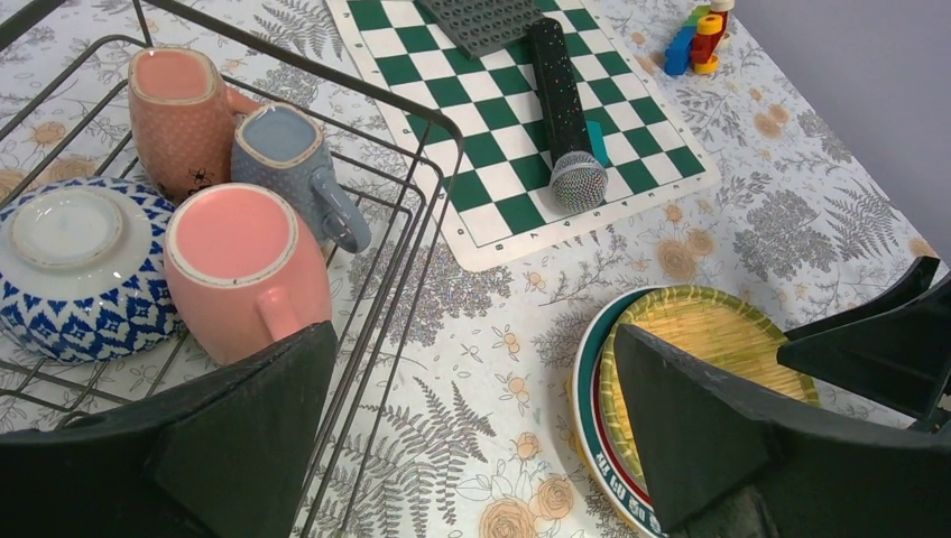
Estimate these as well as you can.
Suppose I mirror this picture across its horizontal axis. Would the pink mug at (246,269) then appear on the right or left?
Left.
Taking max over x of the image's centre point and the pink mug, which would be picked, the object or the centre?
The centre.
